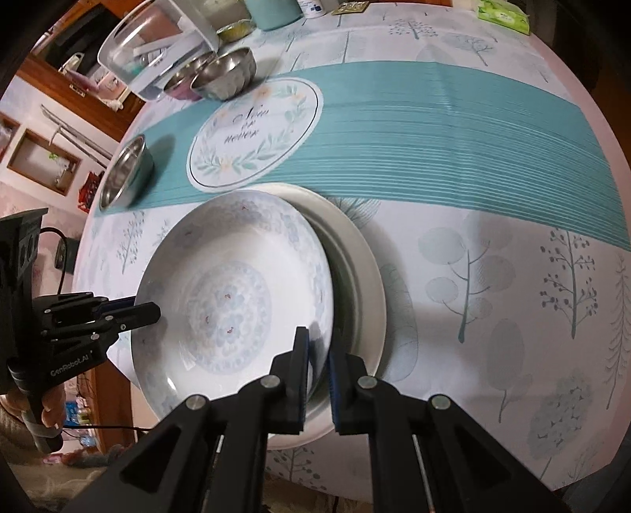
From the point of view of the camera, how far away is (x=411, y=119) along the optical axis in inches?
7.39

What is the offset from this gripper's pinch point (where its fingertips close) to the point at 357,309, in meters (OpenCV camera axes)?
(0.026, -0.011, 0.026)

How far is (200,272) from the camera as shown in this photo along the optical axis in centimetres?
16.3

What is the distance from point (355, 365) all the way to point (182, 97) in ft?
1.593

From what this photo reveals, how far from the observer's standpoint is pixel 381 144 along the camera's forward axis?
0.192 m

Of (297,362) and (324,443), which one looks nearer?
(297,362)

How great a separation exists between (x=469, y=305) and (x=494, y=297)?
0.022 meters

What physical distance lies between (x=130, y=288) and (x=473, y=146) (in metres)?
0.443

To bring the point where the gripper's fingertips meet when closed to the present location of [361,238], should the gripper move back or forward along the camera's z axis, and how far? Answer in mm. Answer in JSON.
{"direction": "forward", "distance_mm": 34}

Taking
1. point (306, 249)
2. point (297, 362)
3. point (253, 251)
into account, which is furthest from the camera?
point (253, 251)

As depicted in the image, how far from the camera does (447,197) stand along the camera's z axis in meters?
0.164

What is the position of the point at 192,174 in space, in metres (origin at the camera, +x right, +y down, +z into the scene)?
(-0.162, -0.127, 0.267)

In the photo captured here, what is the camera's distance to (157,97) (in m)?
0.416

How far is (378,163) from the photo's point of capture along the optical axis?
0.189 metres

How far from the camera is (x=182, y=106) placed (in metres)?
0.349

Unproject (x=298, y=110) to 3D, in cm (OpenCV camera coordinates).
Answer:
(-2.1, -18.6, 23.4)

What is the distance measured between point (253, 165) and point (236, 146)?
5.0cm

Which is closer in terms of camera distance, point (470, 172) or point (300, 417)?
point (300, 417)

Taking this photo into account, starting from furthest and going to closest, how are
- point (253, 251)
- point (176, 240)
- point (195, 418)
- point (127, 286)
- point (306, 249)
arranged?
1. point (127, 286)
2. point (176, 240)
3. point (253, 251)
4. point (306, 249)
5. point (195, 418)

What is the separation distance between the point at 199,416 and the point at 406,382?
137 mm

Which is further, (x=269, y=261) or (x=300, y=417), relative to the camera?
(x=269, y=261)

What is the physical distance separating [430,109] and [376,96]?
2.40 inches

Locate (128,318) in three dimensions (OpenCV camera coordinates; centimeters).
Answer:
(-14.5, 3.6, 14.3)

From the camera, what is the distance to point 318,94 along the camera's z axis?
0.232 m

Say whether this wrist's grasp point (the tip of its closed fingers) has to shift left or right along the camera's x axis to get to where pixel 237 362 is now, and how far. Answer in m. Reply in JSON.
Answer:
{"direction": "left", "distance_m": 0.050}

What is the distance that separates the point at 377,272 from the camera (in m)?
0.156

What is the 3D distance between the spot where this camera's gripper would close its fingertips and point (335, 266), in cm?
5.5
